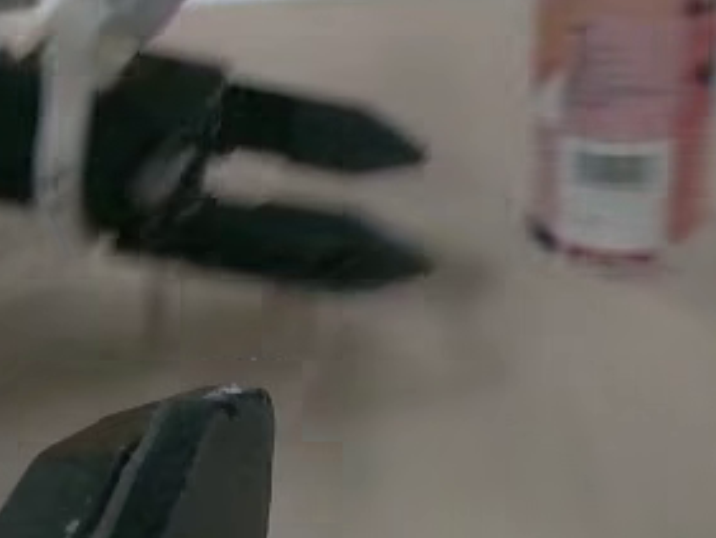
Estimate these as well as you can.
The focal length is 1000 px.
From the lens, the spot at pixel 394,257 is about 31.5 centimeters away.
Of the spot at pixel 110,488 and the spot at pixel 557,36, the shallower in depth is the spot at pixel 110,488.
The 3D distance between the spot at pixel 552,105 and the spot at pixel 110,488 comes to 29.0 centimeters.
From the lens, the spot at pixel 620,72 is about 32.0 centimeters away.
From the lens, the spot at pixel 158,133 is about 30.8 centimeters away.
As the crow flies, the spot at pixel 394,257 to the spot at pixel 158,133 is 7.9 centimeters.
The spot at pixel 552,105 sits 34.0 centimeters from the camera.
Looking through the camera, the spot at pixel 638,257 is about 36.3 centimeters away.
